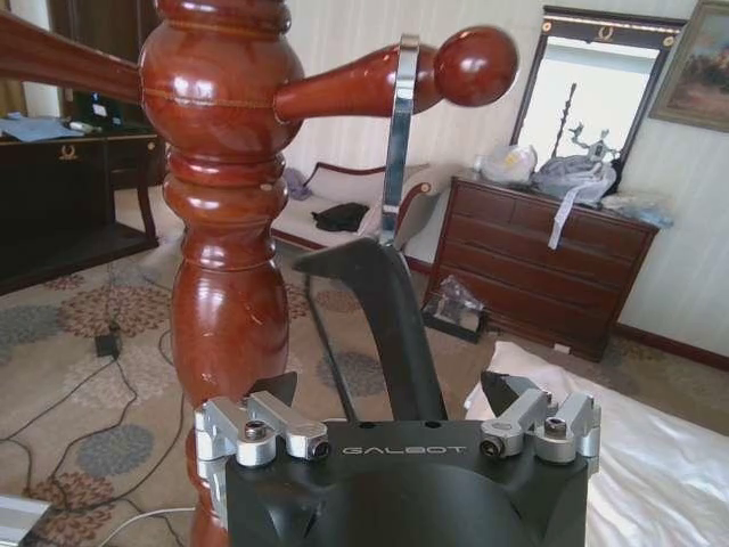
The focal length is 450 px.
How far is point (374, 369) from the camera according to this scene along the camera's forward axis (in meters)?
2.305

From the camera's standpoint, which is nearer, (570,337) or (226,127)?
(226,127)

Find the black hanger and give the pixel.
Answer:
(381, 308)

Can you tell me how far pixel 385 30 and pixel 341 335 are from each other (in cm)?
217.4

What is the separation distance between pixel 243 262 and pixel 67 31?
4179 mm

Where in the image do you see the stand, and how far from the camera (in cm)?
[227, 227], 25.7 cm

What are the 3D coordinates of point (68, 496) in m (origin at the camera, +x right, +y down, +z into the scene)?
(-0.957, 0.695, 1.427)

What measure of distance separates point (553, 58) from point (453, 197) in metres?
1.037

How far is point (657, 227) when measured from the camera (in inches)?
94.87

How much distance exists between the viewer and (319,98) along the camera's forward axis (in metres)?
0.211

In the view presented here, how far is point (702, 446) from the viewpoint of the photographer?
47.21 inches

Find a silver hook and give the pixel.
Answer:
[400, 138]

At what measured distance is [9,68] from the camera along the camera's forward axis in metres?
0.185

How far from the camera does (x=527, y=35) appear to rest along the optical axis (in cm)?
278.3

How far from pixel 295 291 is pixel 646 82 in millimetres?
2445

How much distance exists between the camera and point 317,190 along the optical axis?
3.586m

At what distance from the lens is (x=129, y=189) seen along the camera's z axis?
415.7 centimetres

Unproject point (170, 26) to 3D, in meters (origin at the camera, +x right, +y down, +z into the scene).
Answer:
(-0.096, -0.124, 0.217)

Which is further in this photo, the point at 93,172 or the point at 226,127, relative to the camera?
the point at 93,172

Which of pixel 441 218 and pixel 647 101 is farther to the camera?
pixel 441 218
